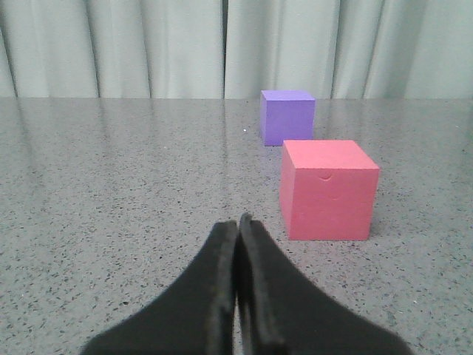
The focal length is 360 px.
how far is the hand from the pink-red cube at (329, 177) at the finger tips
(in m) Just the number. 0.157
distance left right from fingers to the purple cube at (288, 110)? (in m) Just the number. Count right as positive. 0.069
Going 0.1 meters along the direction the fingers point: short of the purple cube at (288, 110) still? Return a boolean. true
